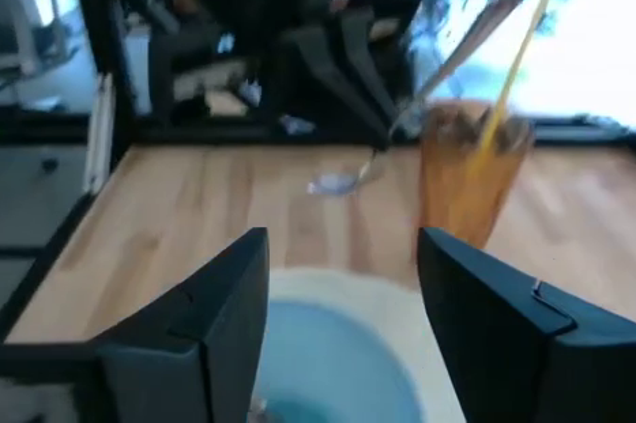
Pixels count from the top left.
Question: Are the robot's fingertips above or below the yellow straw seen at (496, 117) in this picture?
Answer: below

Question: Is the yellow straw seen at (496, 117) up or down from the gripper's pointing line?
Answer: down

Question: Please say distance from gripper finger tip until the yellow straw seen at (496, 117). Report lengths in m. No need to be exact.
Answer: approx. 0.31 m

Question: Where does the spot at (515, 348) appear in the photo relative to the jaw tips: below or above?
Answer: below

